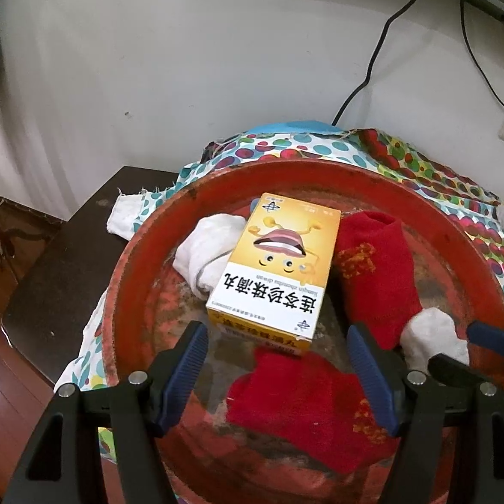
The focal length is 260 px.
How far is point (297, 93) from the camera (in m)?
0.371
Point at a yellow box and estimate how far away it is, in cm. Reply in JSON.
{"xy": [268, 295], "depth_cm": 12.0}
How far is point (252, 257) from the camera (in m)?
0.132
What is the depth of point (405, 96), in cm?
32.2
